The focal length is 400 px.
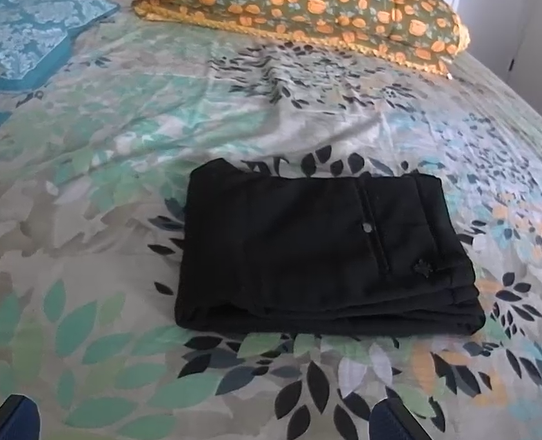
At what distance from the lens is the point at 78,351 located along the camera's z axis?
30.5 centimetres

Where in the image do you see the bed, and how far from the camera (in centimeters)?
(79, 311), 33.9 centimeters

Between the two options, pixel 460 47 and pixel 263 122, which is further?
pixel 460 47

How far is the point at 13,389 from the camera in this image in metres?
0.262

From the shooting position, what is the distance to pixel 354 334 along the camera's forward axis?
36.3cm

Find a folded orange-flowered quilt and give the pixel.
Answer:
(304,1)

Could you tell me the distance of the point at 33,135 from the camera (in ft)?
1.881

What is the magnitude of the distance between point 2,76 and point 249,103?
21.46 inches

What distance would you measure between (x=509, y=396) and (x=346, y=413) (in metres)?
0.189

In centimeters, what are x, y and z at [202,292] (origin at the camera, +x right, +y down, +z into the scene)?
(-6.0, 6.3, 33.9)

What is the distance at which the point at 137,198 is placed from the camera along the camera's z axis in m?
0.485

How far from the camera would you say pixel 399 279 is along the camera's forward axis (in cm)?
37.2

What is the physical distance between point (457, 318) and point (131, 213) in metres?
0.388

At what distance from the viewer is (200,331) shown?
13.52 inches

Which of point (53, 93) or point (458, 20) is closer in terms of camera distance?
point (53, 93)

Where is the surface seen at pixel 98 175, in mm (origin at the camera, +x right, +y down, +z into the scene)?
(-233, -66, 509)

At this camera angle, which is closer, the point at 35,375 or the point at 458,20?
the point at 35,375

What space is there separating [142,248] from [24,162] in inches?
10.74

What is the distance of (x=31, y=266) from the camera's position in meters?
0.373
